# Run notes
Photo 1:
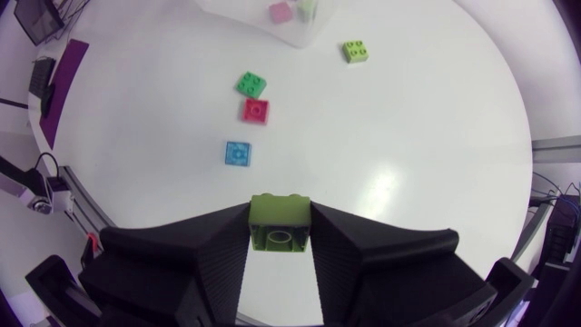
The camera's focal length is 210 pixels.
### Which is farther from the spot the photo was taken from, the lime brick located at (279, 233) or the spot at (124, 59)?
The spot at (124, 59).

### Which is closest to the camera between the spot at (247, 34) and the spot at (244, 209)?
The spot at (244, 209).

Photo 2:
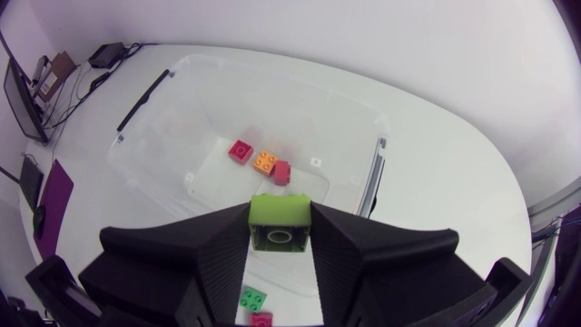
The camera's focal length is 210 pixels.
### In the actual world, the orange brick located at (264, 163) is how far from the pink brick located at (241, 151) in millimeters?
48 mm.

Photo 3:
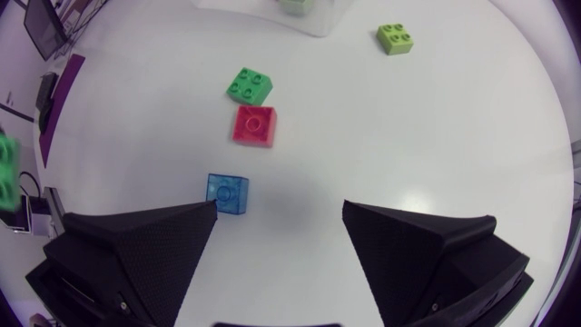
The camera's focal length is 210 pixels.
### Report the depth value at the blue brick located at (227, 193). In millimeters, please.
166 mm.

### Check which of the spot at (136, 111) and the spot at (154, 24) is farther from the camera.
The spot at (154, 24).

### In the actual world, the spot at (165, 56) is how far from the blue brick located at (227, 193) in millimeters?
224 mm.

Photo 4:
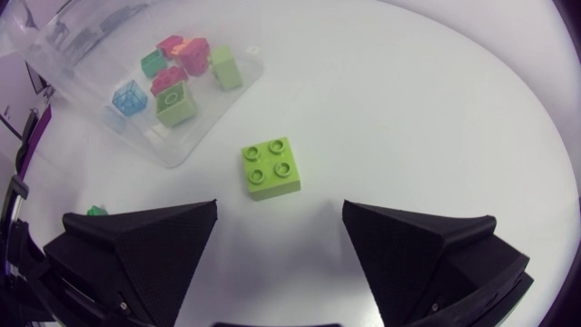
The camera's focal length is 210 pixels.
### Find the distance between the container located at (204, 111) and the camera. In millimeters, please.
181 mm.

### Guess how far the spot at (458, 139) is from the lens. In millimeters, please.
136 mm.

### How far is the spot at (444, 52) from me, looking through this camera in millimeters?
198 mm.

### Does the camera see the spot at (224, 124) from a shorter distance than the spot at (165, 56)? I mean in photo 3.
Yep.

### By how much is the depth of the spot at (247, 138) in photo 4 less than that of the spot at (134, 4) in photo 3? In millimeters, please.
163 mm.

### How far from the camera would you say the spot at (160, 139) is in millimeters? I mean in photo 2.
261 mm.

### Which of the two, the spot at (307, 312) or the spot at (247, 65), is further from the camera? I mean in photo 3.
The spot at (247, 65).

